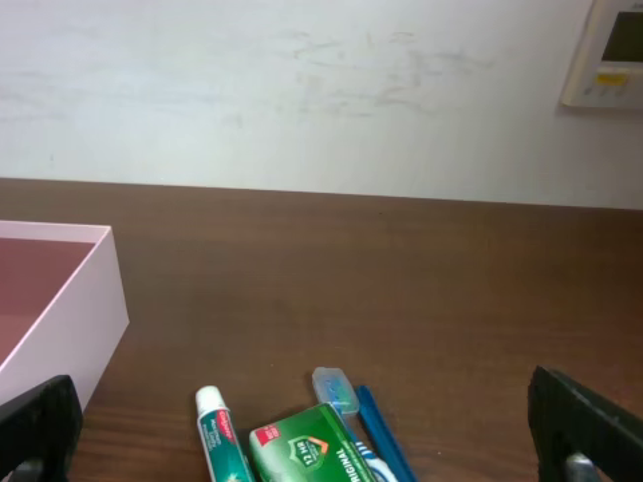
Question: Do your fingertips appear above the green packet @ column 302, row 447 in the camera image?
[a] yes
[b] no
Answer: [a] yes

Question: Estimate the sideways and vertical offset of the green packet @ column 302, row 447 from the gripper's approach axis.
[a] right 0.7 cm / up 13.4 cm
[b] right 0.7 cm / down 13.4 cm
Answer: [b] right 0.7 cm / down 13.4 cm

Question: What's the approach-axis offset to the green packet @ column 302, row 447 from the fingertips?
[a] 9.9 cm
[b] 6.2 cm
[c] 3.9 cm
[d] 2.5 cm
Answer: [a] 9.9 cm

